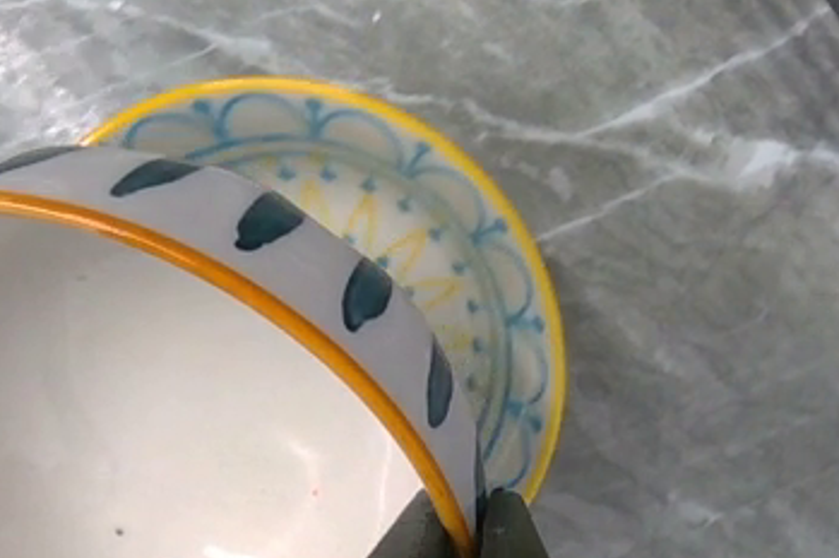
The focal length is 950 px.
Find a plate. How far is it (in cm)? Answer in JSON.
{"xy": [369, 171], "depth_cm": 21.2}
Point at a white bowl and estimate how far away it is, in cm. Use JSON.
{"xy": [68, 412], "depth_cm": 17.1}
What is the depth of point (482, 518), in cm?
13.1
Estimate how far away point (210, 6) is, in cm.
25.1
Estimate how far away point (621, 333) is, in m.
0.272
